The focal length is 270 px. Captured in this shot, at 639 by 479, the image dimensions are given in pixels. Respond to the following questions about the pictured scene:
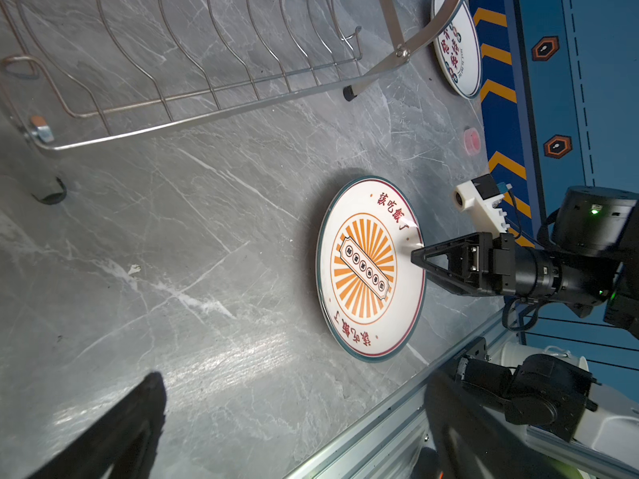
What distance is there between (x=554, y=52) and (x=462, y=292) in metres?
0.567

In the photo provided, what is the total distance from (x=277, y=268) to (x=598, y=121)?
69.7 cm

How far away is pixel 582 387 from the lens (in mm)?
366

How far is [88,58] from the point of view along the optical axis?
0.167 metres

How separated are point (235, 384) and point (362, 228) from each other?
0.207m

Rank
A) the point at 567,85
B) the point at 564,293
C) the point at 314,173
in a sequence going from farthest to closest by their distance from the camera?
the point at 567,85 > the point at 564,293 > the point at 314,173

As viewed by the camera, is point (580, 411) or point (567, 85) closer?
point (580, 411)

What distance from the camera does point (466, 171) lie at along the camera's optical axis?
0.558 metres

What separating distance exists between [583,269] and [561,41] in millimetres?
527

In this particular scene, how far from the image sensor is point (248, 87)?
24.6 centimetres

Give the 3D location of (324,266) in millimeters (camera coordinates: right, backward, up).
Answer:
(4, -283, -27)

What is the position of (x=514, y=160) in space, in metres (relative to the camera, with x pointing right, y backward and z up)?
(0.446, -0.657, 0.171)

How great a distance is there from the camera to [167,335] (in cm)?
19.0

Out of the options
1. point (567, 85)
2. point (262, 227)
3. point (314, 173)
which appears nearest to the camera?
point (262, 227)

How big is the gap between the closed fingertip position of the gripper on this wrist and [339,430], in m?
0.249

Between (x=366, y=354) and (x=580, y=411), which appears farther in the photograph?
(x=580, y=411)

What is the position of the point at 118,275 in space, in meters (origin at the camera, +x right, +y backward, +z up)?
(-0.138, -0.172, -0.023)

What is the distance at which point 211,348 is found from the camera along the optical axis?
21.1 cm

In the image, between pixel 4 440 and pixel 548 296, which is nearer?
pixel 4 440

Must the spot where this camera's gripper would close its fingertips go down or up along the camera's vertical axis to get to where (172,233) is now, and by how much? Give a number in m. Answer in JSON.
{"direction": "up", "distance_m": 0.054}

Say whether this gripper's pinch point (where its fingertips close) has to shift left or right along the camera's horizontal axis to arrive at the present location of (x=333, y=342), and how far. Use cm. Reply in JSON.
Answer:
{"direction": "right", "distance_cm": 2.2}

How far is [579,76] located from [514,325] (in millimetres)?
506

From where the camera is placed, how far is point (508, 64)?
0.650 metres

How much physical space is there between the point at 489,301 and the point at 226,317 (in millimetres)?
567

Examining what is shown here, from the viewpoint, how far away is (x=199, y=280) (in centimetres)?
20.7

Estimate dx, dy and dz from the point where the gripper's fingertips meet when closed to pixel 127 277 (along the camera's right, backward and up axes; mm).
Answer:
(-124, -81, 25)

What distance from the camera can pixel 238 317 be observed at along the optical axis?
22.7 centimetres
